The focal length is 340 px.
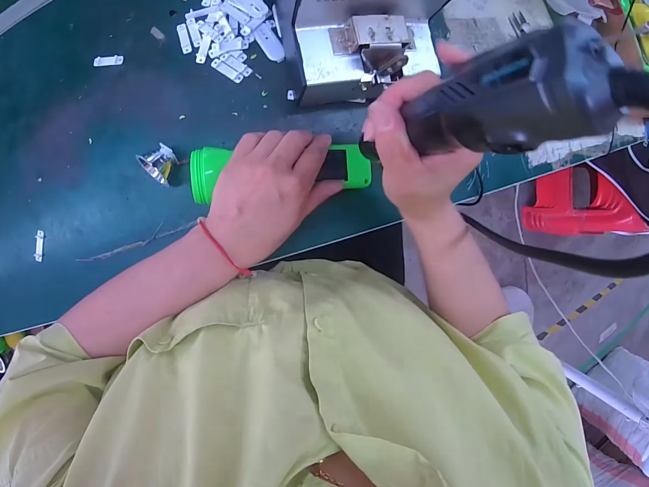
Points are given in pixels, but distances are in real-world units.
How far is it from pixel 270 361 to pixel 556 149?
44.6 cm

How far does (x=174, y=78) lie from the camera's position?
0.951 feet

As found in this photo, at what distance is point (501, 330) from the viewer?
0.286 m

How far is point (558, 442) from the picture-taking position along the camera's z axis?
0.168 meters

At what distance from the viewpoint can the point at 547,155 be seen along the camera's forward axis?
0.375 m

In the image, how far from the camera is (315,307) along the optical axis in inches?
9.75

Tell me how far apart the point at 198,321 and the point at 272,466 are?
0.388 ft

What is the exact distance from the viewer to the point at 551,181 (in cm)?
105.8

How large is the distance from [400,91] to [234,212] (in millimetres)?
148

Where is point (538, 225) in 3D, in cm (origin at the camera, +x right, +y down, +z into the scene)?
(83.1, -6.2, 112.6)

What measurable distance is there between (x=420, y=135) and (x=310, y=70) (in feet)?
0.362

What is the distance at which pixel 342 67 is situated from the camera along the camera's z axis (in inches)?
9.64

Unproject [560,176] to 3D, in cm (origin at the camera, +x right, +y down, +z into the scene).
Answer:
(88.8, -23.8, 103.2)

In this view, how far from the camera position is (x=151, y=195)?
0.307 metres

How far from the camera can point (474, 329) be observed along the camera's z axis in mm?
290

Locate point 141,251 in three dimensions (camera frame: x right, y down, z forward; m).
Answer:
(-0.188, 0.009, 0.315)
